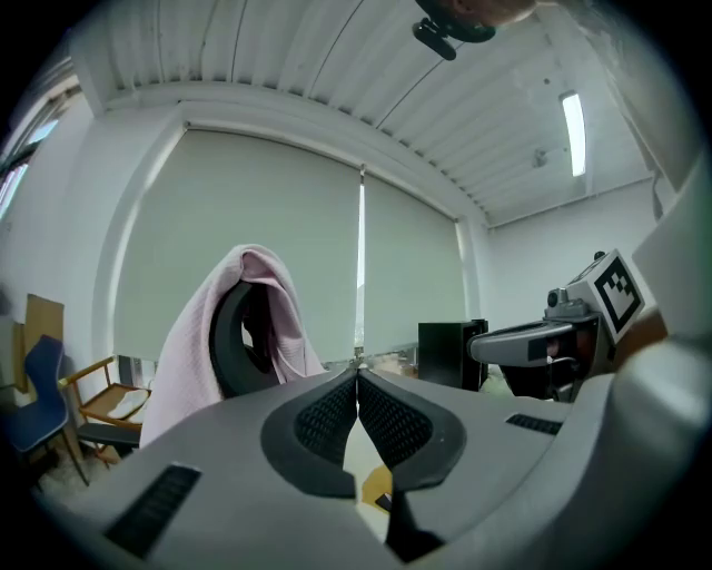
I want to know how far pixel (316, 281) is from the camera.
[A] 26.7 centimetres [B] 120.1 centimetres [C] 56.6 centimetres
[B]
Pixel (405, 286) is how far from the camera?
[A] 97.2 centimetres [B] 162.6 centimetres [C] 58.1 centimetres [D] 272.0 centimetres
[B]
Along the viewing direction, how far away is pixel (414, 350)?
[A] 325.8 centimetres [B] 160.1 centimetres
[B]
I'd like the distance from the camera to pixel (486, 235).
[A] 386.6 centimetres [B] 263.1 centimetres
[B]
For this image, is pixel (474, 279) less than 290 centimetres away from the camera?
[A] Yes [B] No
[A]
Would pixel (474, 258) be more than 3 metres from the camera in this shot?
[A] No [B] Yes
[A]
